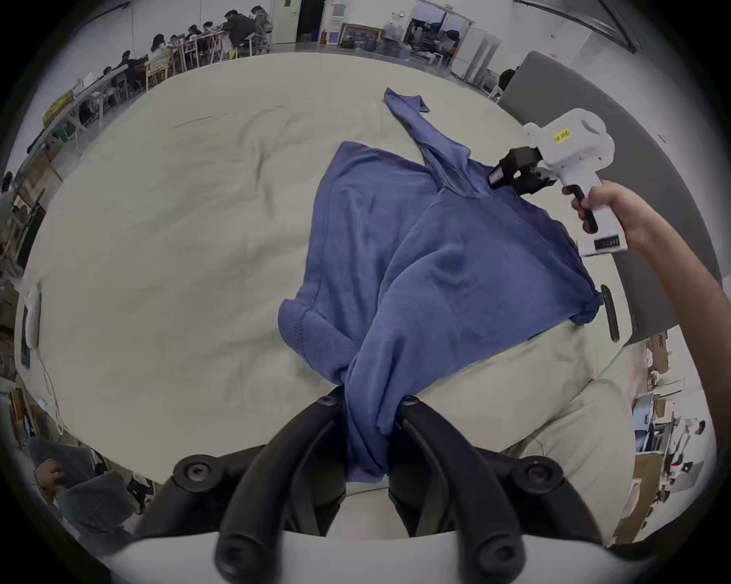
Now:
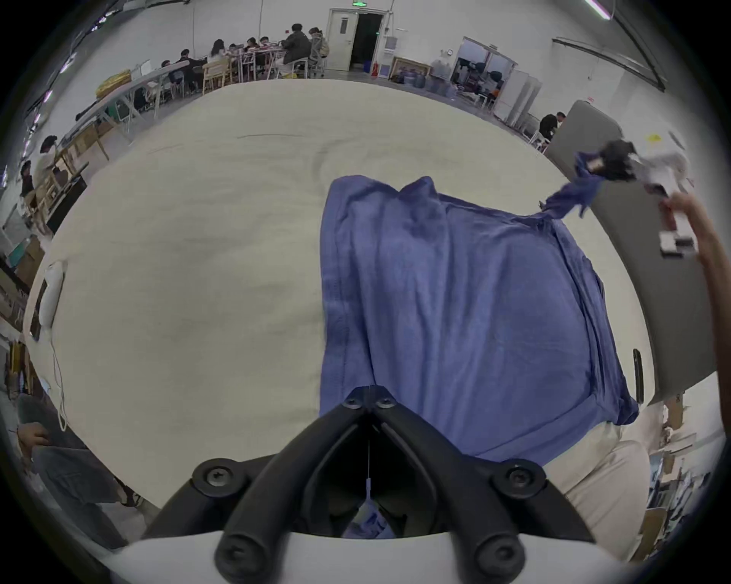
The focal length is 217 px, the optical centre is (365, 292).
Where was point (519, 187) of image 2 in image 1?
[467, 135]
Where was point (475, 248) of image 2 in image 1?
[404, 189]
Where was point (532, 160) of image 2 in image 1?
[490, 113]
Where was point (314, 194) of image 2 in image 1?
[249, 163]
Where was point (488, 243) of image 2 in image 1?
[420, 184]
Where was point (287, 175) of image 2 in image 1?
[227, 151]
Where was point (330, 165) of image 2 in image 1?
[266, 136]
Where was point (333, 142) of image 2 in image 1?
[272, 114]
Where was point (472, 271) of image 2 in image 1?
[399, 209]
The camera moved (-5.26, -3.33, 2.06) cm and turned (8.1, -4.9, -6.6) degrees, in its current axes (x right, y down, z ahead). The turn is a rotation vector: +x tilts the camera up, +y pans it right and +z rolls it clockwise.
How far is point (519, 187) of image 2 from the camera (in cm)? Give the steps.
Same point in image 1: (467, 135)
Lens distortion: too large to triangulate
Depth by eye ≈ 40.0 cm
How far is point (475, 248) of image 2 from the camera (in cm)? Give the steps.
Same point in image 1: (404, 189)
Lens distortion: too large to triangulate
Depth by eye ≈ 24.9 cm
